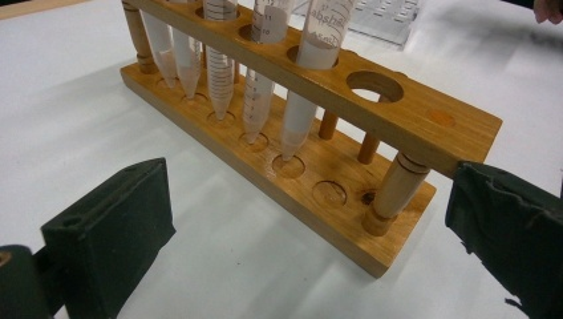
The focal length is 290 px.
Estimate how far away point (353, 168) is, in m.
0.178
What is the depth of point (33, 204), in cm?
16.0
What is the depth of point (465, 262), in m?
0.157
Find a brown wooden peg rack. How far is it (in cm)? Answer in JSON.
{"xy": [336, 186], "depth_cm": 16.7}
